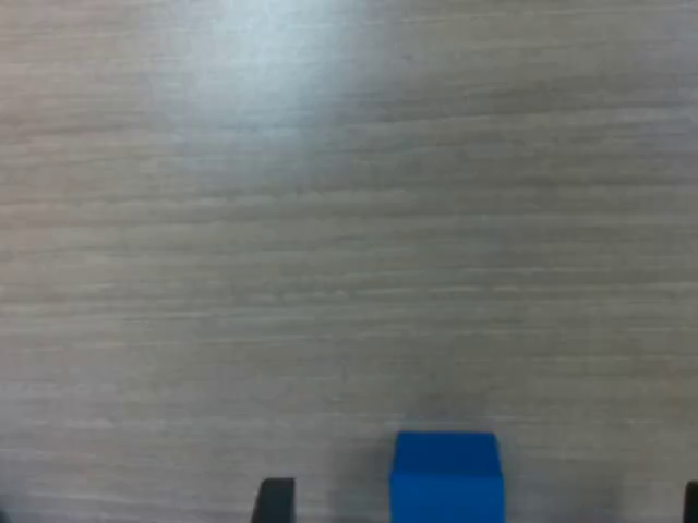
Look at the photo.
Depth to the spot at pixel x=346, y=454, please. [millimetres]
179 millimetres.
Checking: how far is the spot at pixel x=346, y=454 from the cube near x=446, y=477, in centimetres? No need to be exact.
4 centimetres.
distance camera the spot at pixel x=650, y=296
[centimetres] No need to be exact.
16 centimetres.
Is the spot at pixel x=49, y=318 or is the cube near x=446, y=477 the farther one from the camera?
The spot at pixel x=49, y=318.
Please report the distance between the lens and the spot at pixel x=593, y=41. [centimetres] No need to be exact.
16 centimetres.
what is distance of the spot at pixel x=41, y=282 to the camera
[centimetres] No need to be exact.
19 centimetres.
